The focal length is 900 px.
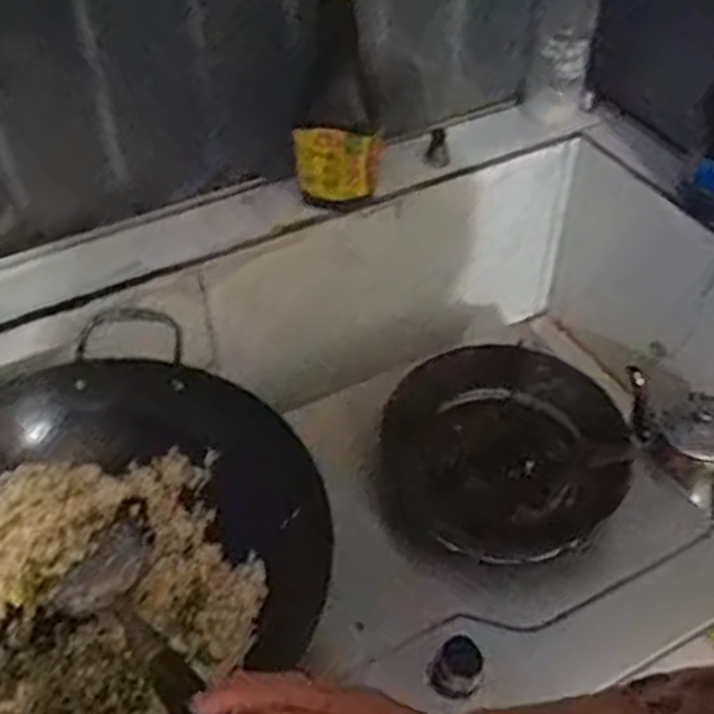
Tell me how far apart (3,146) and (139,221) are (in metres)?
0.131

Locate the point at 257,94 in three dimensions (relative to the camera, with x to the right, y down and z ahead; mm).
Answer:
(-92, -245, 833)

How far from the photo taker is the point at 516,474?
2.937 feet

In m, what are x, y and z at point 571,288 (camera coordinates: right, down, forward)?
(0.266, -0.085, 1.105)

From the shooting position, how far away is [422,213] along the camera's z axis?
3.117 feet

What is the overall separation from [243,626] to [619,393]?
0.576 meters

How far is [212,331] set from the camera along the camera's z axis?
0.888 metres

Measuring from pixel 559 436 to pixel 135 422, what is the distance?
0.423m

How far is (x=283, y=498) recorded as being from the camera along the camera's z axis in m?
0.744

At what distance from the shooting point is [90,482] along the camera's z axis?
0.803 metres

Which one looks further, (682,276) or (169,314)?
(682,276)

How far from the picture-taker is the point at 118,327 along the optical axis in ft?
2.676

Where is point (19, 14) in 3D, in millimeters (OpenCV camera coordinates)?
(-264, -268, 700)

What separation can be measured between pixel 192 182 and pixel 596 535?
516mm

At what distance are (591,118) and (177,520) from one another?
2.023 feet

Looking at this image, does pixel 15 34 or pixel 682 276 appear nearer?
pixel 15 34

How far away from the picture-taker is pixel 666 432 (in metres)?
0.911

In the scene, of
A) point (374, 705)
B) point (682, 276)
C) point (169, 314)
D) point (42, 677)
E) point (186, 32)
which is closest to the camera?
point (374, 705)

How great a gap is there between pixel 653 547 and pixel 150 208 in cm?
58.4

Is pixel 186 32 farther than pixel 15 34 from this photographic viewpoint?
Yes

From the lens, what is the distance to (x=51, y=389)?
0.787 metres

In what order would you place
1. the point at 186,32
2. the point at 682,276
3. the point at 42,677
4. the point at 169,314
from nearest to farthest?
the point at 42,677, the point at 186,32, the point at 169,314, the point at 682,276

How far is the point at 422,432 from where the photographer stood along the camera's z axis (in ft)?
2.957
